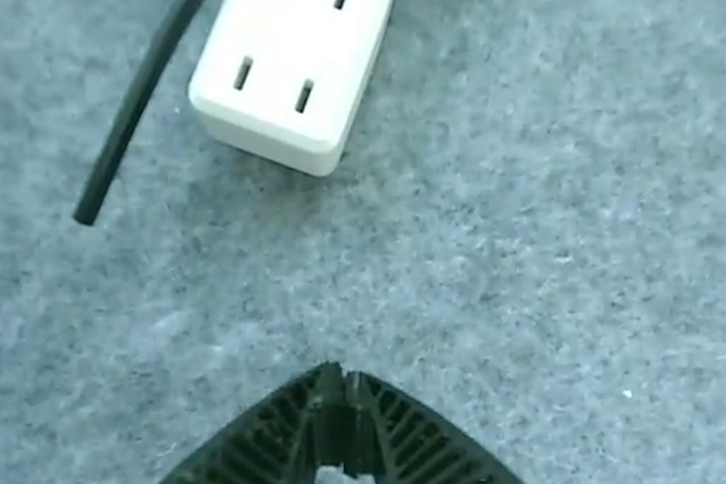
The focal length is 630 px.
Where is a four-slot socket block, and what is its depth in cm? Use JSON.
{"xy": [302, 43], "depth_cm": 12.3}
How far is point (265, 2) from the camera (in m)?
0.124
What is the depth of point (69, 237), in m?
0.142
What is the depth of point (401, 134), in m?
0.144
